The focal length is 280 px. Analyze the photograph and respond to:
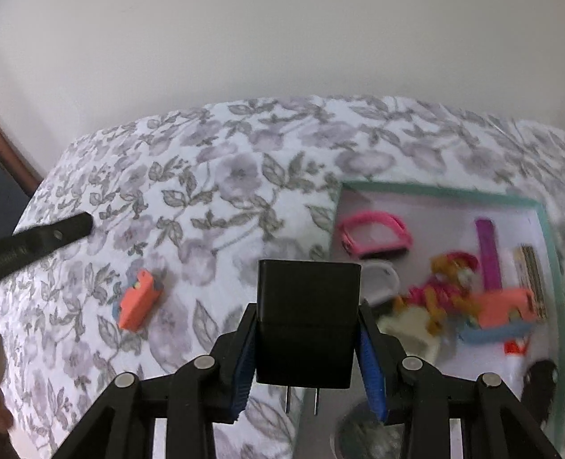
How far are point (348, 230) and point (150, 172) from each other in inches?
13.15

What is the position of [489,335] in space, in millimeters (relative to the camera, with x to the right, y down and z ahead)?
(159, 82, 157)

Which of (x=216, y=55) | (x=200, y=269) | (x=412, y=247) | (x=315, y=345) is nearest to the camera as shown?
(x=315, y=345)

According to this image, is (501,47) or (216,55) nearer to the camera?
(501,47)

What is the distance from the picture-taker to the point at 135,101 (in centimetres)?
53.6

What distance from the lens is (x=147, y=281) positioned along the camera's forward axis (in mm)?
269

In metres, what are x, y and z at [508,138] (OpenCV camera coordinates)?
(0.329, -0.141, 0.288)

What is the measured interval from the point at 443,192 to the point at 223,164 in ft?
0.892

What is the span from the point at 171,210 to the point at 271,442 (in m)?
0.296

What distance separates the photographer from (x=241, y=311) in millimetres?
250

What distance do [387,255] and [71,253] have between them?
47.2 centimetres

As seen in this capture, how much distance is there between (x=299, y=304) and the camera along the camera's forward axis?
0.341 ft

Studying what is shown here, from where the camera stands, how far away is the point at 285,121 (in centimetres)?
39.4

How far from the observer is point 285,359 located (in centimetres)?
10.0

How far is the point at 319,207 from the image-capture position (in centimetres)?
29.3

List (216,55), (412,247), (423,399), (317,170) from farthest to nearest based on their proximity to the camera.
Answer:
(216,55)
(317,170)
(412,247)
(423,399)

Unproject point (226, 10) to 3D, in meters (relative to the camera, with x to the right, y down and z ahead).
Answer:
(-0.102, -0.363, 0.342)

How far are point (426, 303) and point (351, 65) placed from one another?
0.375m

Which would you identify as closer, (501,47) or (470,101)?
(501,47)

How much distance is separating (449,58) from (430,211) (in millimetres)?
270

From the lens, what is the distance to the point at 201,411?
59 millimetres

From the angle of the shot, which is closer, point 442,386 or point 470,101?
point 442,386

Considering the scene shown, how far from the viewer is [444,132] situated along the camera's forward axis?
1.036 feet
